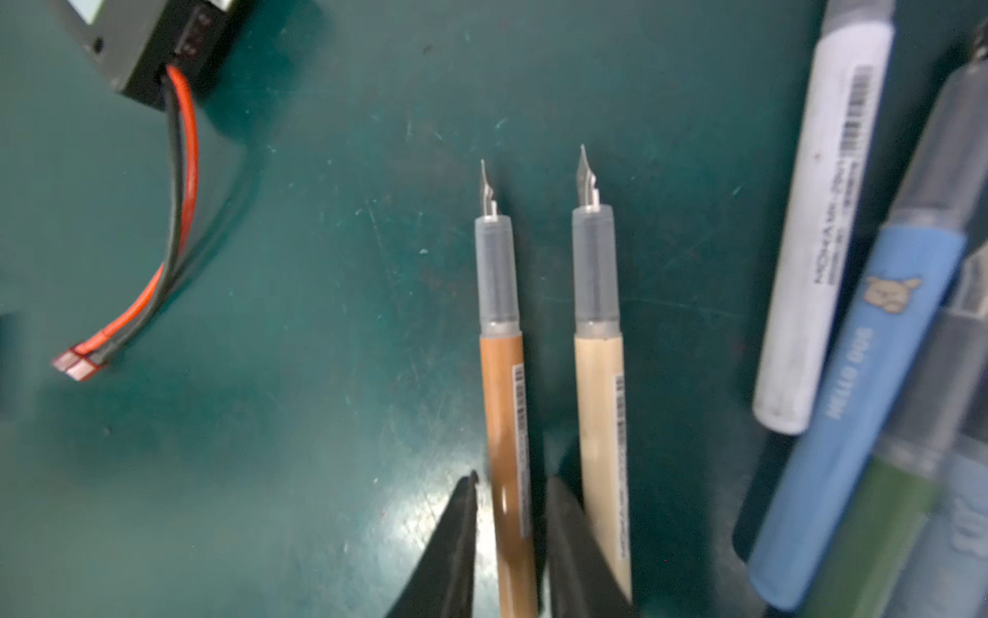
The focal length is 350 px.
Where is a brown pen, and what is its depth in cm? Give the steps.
Pixel: (503, 408)
Edges: (483, 391), (525, 388)
Size in the image = sqrt((525 - 483)^2 + (391 - 388)^2) = 42 px
Physical size ≈ 1.2 cm
Depth = focal length * physical size / size in the image = 350 * 1.2 / 42 = 10.0 cm
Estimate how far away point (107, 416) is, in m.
0.16
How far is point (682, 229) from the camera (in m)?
0.09
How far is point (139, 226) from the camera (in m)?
0.15
